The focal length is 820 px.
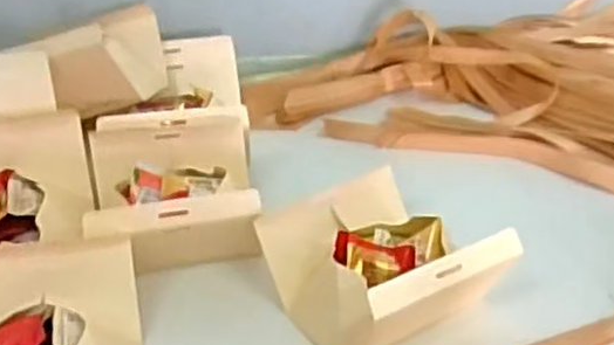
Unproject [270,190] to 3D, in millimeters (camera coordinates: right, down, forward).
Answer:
(-33, 16, 739)

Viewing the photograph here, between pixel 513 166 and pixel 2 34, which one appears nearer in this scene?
pixel 513 166

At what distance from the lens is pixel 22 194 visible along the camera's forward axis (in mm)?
654

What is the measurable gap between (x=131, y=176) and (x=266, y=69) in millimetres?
270

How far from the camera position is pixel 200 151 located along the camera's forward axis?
2.286ft

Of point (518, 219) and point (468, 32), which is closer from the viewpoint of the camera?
point (518, 219)

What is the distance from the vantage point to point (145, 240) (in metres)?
0.593

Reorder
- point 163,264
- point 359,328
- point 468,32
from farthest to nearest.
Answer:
point 468,32
point 163,264
point 359,328

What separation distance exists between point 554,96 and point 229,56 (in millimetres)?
327

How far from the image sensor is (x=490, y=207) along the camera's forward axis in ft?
2.282

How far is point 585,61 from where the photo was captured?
89.4 cm

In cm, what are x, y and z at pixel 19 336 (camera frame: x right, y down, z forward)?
(-18.5, 10.6, 53.7)

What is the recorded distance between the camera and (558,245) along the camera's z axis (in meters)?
0.653

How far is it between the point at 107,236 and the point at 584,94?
49.3 cm

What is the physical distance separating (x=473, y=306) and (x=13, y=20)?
20.73 inches

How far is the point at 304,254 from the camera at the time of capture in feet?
2.009

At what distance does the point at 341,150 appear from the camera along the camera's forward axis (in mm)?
779

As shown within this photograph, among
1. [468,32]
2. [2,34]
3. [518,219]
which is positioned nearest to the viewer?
[518,219]

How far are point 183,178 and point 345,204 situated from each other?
0.139 meters

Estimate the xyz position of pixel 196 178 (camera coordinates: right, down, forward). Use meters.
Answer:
(-0.090, 0.005, 0.674)

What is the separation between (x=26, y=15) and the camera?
0.818m

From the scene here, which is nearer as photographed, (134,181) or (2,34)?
(134,181)
